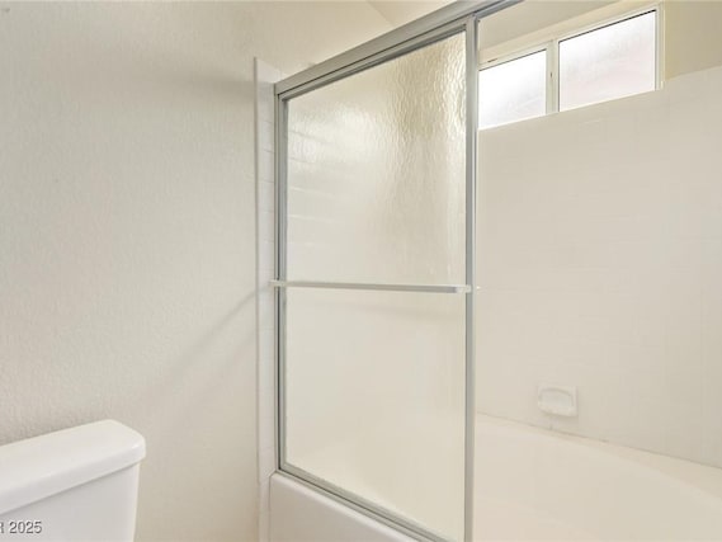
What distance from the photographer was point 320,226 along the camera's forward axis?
1408mm

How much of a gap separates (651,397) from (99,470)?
1.99 metres

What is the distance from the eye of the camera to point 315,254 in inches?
54.7

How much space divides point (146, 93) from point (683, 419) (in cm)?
227

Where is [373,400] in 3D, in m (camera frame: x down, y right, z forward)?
(0.47, 0.05, 1.43)

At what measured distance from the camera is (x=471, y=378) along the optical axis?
3.17 feet

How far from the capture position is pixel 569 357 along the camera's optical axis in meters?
1.88

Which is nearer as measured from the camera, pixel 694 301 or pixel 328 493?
pixel 328 493

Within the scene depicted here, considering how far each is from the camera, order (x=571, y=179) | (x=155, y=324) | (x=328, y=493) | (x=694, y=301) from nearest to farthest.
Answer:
(x=155, y=324), (x=328, y=493), (x=694, y=301), (x=571, y=179)

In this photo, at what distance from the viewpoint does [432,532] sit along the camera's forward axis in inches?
41.2

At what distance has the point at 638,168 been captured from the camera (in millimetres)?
1683

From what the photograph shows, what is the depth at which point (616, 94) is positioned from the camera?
181cm

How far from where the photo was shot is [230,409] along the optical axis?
1.26 m

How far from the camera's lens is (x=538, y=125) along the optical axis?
1.97 meters

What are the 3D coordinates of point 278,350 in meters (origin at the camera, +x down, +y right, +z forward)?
(0.28, -0.29, 1.39)

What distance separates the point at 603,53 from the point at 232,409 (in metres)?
2.27

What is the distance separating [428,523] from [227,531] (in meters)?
0.64

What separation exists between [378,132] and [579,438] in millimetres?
1665

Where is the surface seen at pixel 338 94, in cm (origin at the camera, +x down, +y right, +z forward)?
(-61, -8, 135)

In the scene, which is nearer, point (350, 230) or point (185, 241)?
point (185, 241)

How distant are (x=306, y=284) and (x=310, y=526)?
770 millimetres

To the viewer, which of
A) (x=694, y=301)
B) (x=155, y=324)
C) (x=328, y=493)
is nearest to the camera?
(x=155, y=324)
